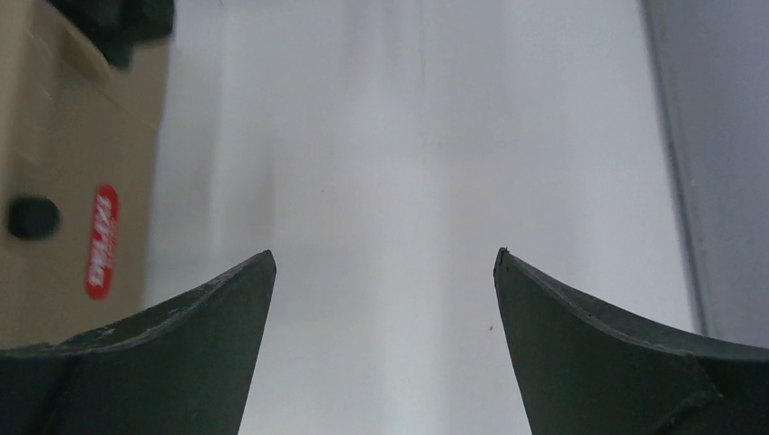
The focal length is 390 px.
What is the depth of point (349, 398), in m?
0.31
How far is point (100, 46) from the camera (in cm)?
22.3
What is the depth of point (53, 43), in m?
0.20
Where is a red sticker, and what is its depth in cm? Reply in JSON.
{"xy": [102, 239], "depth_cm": 25.9}
